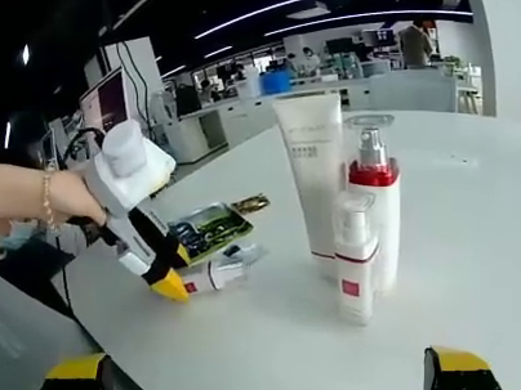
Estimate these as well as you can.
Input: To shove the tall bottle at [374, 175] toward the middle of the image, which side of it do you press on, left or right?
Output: right
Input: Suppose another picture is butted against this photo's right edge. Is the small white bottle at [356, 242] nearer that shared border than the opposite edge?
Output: yes
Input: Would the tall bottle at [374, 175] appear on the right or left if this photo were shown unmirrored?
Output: right
